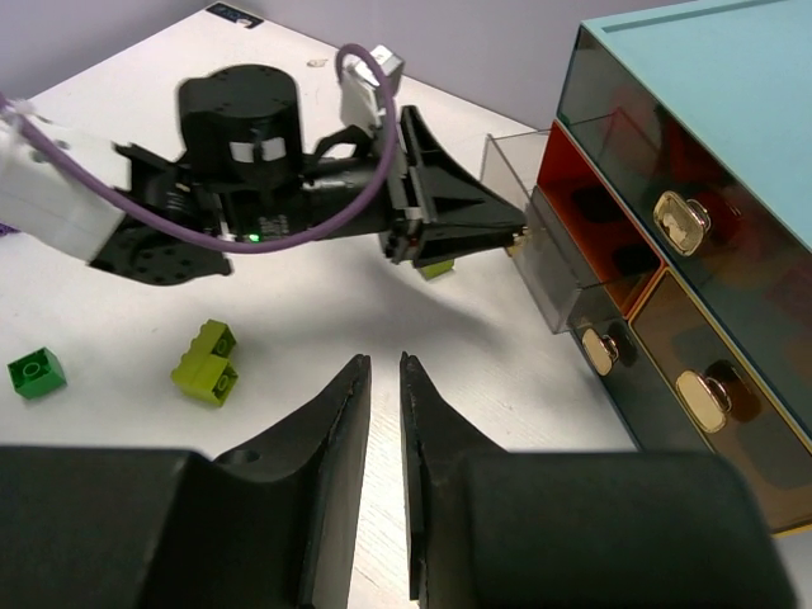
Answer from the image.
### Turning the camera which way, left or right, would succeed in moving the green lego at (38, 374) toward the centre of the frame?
left

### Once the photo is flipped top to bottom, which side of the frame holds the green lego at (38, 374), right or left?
left

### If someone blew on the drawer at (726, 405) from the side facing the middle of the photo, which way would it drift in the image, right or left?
right

